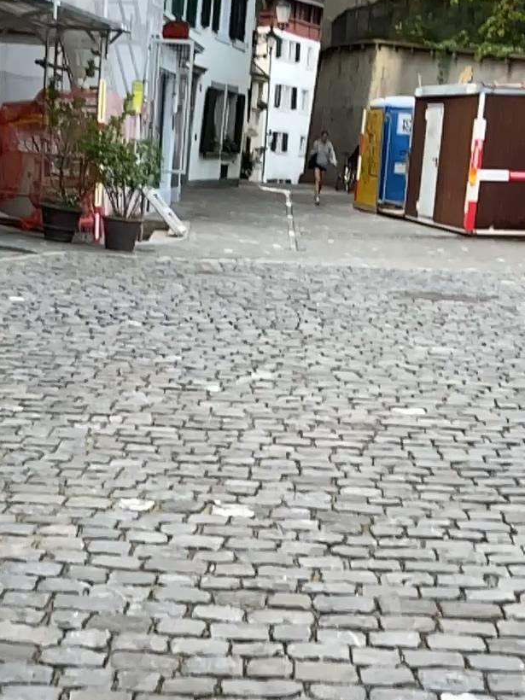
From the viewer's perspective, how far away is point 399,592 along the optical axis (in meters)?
3.85

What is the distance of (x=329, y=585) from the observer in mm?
3877

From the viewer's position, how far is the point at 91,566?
3938 mm

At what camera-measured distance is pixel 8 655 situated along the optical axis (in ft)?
10.6

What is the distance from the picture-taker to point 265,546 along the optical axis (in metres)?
4.20
